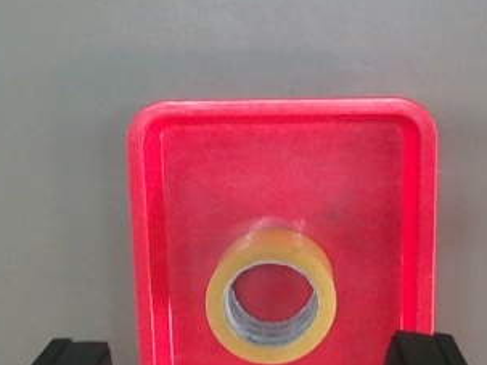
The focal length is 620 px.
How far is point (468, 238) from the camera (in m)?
0.568
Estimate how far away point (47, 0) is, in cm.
54.5
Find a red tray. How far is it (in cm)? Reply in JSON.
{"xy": [339, 172], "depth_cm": 56.1}
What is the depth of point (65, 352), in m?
0.200
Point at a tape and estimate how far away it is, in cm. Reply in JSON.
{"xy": [257, 341], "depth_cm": 54.7}
